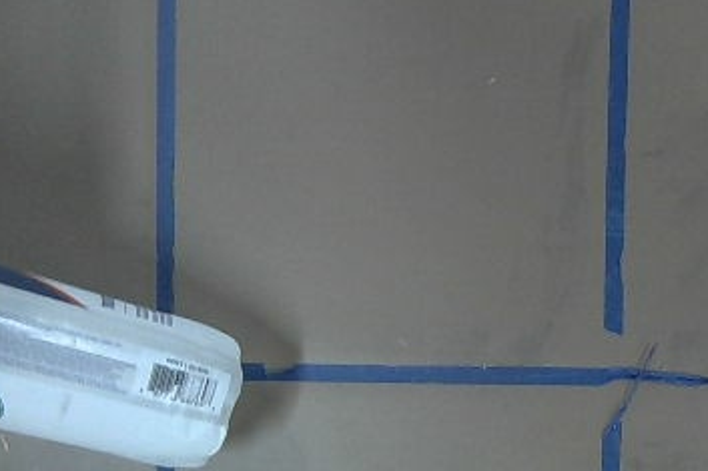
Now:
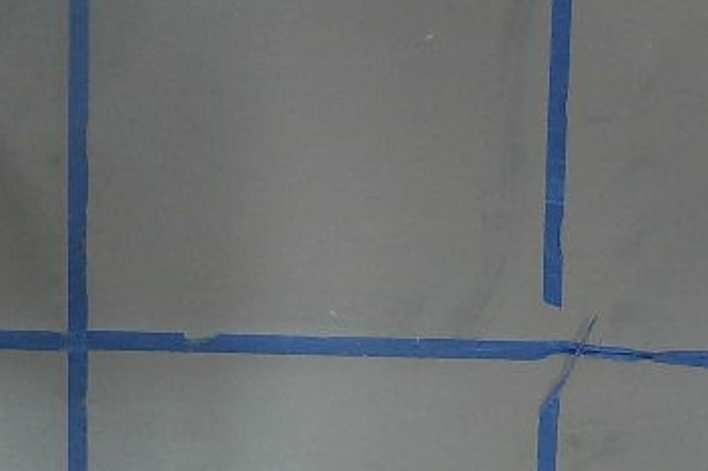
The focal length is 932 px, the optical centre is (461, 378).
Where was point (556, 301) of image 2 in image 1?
[617, 329]
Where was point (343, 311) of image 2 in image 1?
[413, 341]
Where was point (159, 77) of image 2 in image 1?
[240, 124]
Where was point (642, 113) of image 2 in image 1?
[700, 146]
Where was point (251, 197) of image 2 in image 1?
[326, 234]
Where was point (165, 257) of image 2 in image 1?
[246, 292]
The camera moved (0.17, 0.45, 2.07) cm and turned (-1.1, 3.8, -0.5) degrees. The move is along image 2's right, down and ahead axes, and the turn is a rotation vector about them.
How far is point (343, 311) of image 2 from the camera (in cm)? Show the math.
Match in image 1: (413, 341)
Lens distortion: small
Without the rotation = (413, 341) rotated by (1.1, -3.8, 0.5) degrees = (351, 322)
Disparity in y = 322 − 311 = 11 px
Pixels from centre = 322 − 378 = -56 px
Depth = (focal length × move down − pixels from centre × move ahead) / disparity = (932 × 0.45 − (-56) × 2.07) / 11 = (419.4 − (-115.92)) / 11 = 535.32 / 11 = 48.7 cm
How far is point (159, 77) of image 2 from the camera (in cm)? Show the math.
Match in image 1: (240, 124)
Lens distortion: small
Without the rotation = (240, 124) rotated by (1.1, -3.8, 0.5) degrees = (175, 98)
Disparity in y = 98 − 77 = 21 px
Pixels from centre = 98 − 378 = -280 px
Depth = (focal length × move down − pixels from centre × move ahead) / disparity = (932 × 0.45 − (-280) × 2.07) / 21 = (419.4 − (-579.6)) / 21 = 999 / 21 = 47.6 cm
